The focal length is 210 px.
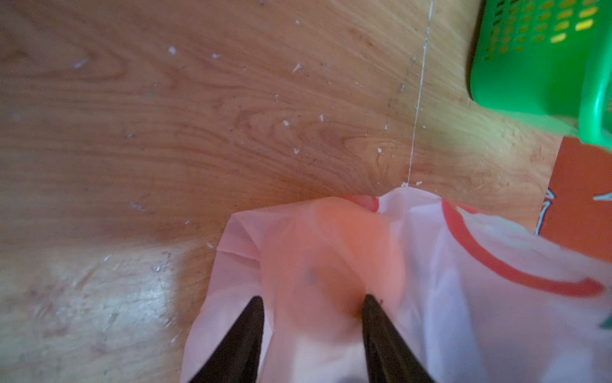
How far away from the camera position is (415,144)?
0.206 m

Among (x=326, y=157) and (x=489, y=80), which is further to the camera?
(x=489, y=80)

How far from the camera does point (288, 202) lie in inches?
5.73

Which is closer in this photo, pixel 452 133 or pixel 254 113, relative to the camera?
pixel 254 113

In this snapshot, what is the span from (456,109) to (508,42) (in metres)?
0.062

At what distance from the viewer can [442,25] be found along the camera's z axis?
0.631ft

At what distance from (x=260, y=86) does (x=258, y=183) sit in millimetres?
52

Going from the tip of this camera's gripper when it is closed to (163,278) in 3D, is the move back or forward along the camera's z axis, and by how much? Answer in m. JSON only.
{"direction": "forward", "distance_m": 0.019}

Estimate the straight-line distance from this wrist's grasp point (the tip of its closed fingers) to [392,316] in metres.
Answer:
0.046

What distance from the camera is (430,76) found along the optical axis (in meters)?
0.198

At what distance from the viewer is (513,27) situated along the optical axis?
0.187 meters

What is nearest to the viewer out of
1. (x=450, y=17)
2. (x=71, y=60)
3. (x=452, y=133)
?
(x=71, y=60)

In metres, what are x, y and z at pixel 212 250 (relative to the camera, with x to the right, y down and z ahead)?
(-0.056, 0.035, 0.125)

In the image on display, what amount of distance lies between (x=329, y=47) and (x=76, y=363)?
20.9 centimetres

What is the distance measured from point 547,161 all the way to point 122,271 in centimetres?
71.4

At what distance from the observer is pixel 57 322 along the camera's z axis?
0.313ft

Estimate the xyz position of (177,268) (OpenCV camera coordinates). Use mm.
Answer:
(-72, 42, 117)

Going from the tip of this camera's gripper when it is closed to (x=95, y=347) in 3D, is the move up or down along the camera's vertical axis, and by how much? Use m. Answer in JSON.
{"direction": "down", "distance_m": 0.024}

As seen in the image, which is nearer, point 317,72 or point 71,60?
point 71,60

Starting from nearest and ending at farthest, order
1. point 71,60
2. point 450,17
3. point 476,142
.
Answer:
point 71,60, point 450,17, point 476,142

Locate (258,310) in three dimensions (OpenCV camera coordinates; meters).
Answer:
(-0.021, 0.048, 0.089)

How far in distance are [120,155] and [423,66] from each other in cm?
22.7

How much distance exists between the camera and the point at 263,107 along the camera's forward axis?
4.89 inches

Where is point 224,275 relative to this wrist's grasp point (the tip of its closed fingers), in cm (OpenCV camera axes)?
(-5.0, 0.0, 3.3)

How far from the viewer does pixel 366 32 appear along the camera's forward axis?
0.152 metres

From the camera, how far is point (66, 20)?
0.262 feet

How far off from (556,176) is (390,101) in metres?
0.683
